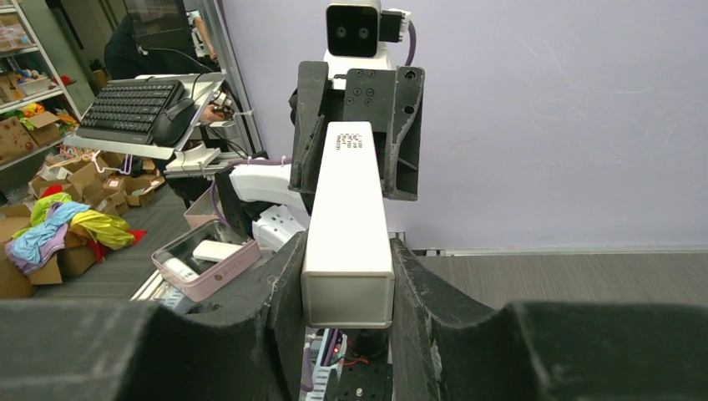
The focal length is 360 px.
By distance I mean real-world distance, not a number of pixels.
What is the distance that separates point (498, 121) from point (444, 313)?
0.683 m

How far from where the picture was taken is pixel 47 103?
3.444 meters

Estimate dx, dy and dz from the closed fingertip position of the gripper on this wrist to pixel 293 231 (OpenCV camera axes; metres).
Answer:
(-0.098, 0.032, 0.435)

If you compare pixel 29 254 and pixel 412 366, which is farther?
pixel 29 254

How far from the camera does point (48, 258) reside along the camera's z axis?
2149 mm

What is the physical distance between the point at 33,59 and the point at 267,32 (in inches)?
153.76

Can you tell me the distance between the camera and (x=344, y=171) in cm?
16.9

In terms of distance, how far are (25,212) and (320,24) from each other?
9.615 ft

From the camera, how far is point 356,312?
0.377ft

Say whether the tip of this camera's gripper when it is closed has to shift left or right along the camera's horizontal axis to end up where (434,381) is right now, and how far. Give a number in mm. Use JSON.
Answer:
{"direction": "right", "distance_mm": 17}

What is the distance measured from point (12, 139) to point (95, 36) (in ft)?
5.102

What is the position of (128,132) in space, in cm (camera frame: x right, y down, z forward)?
(-44.7, -13.6, 70.4)

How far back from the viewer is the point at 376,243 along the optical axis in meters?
0.120

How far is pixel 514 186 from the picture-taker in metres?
0.747

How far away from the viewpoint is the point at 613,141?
26.16 inches

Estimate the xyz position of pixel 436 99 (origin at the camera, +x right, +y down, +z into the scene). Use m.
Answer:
(0.150, -0.191, 0.677)

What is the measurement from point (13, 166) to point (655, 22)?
4.152m

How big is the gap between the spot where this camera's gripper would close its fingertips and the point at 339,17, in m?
0.204

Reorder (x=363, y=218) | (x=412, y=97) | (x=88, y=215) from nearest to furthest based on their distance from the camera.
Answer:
(x=363, y=218) < (x=412, y=97) < (x=88, y=215)

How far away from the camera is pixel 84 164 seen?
3.135 meters

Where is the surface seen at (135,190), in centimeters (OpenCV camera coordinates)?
(-190.9, -10.1, 310.4)

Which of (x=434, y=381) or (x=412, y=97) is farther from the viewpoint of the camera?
(x=412, y=97)

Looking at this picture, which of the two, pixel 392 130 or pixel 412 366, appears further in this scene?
pixel 392 130

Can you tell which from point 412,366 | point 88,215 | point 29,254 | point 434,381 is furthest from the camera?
point 88,215

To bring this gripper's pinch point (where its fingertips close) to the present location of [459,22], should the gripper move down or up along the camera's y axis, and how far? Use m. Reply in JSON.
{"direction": "up", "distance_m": 0.318}

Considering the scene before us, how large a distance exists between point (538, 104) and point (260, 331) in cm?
71.0

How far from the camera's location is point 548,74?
0.623 m
